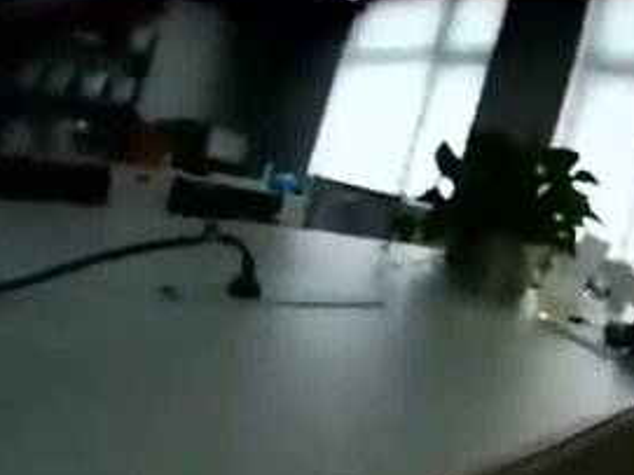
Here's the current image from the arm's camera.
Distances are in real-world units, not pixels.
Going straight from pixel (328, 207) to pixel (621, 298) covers 222.0 cm.
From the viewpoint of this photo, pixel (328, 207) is 338.6 cm away.
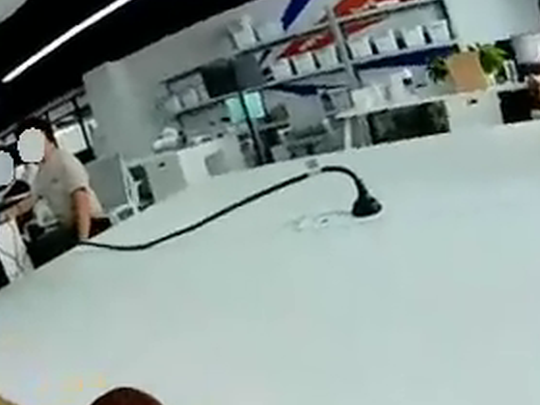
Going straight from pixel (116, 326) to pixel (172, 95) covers 519.9 cm.
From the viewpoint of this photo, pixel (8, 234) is 173.3 cm away.
